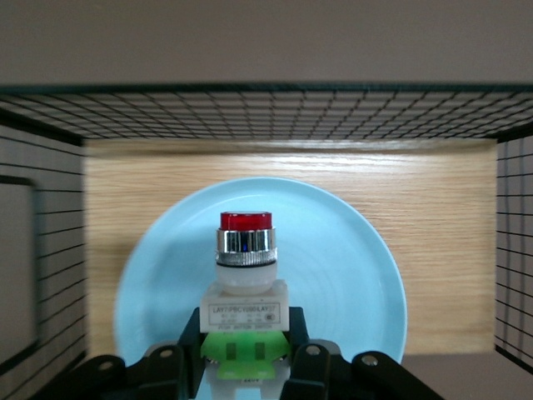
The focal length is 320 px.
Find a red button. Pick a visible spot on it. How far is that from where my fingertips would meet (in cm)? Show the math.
Where the fingertips would meet: pixel (248, 325), depth: about 16.4 cm
Red button: pixel (256, 220), depth: about 13.4 cm
Ahead = object depth - fingertip depth = 13.4 - 16.4 = -3.0 cm
Right of the fingertips: about 0.5 cm
Down from the fingertips: about -5.5 cm
Straight-line distance = sqrt(ahead^2 + right^2 + down^2) = sqrt((-3.0)^2 + 0.5^2 + (-5.5)^2) = 6.3 cm
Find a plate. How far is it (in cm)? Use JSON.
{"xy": [337, 267], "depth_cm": 21.1}
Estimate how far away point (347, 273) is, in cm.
21.2
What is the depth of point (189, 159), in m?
0.21
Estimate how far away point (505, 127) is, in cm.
20.4
